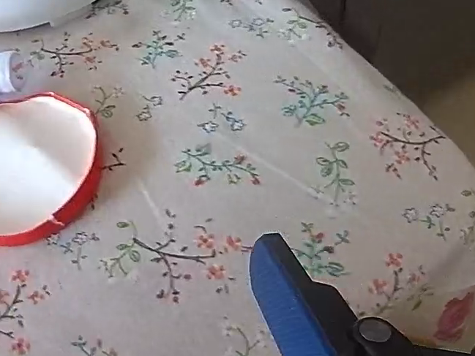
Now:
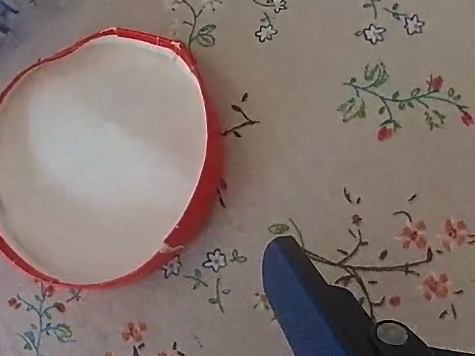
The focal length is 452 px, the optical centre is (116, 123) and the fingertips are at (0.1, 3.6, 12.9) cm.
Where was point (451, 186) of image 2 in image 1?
[237, 218]
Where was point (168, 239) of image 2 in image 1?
[51, 216]
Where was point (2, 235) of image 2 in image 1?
out of view
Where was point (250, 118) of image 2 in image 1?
[121, 162]
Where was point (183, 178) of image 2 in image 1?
[69, 186]
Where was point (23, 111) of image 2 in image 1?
out of view
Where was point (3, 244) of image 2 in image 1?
out of view
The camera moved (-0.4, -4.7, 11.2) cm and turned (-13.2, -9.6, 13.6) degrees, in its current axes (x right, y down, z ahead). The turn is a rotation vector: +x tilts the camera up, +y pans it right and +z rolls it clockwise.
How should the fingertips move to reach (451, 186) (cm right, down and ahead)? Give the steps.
Same point in image 1: (237, 218)
Lens distortion: too large to triangulate
Depth: about 12.6 cm
Right of the camera: about 11.8 cm
Down from the camera: about 2.2 cm
Offset = (right, down, depth) - fingertips = (11.8, 2.2, 12.6) - (0.1, 3.6, 12.9) = (11.7, -1.4, -0.3) cm
Between the fingers? no
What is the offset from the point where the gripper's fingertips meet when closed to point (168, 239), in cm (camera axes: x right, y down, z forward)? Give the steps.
Same point in image 1: (51, 216)
Lens distortion: small
Without the rotation = (51, 216) rotated by (13.2, 9.6, -13.6) degrees = (138, 114)
Disparity in y = 114 - 239 = -125 px
Pixels from centre = 114 - 123 = -9 px
Depth = (focal length * move down - pixels from centre * move ahead) / disparity = (452 * (-4.7) - (-9) * 11.2) / (-125) = (-2124.4 - (-100.8)) / (-125) = -2023.6 / (-125) = 16.2 cm
Right of the camera = (x - centre x) * depth / focal length = (168 - 116) * 16.2 / 452 = 1.9 cm
Down from the camera = (y - centre y) * depth / focal length = (239 - 123) * 16.2 / 452 = 4.2 cm
Offset = (right, down, depth) - fingertips = (1.9, 4.2, 16.2) - (0.1, 3.6, 12.9) = (1.8, 0.6, 3.3) cm
Between the fingers? no
